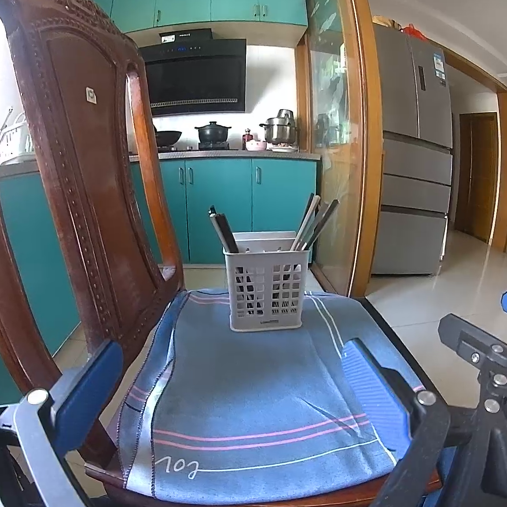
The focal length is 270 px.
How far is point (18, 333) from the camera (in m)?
0.158
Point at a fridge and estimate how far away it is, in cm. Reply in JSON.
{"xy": [414, 158], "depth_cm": 138.7}
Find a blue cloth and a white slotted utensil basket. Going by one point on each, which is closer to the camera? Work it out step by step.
Blue cloth: pixel (242, 391), depth ≈ 34.5 cm
White slotted utensil basket: pixel (265, 287), depth ≈ 45.5 cm
Comparison: 34.5 < 45.5
Closer to the camera: blue cloth
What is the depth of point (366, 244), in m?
1.308
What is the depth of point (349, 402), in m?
0.302
